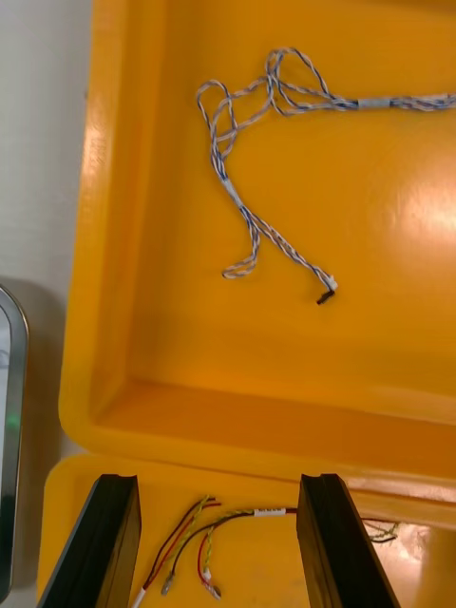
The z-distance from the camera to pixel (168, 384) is 10.7 inches.
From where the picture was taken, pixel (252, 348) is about 10.5 inches away.
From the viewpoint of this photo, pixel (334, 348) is 10.4 inches away.
